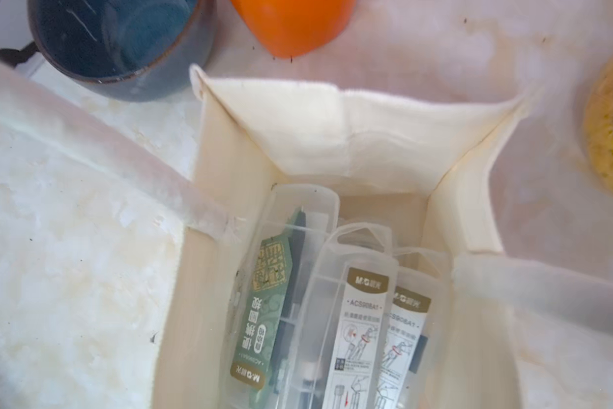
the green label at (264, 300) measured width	2cm
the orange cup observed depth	22cm
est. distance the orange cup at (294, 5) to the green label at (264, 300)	19cm
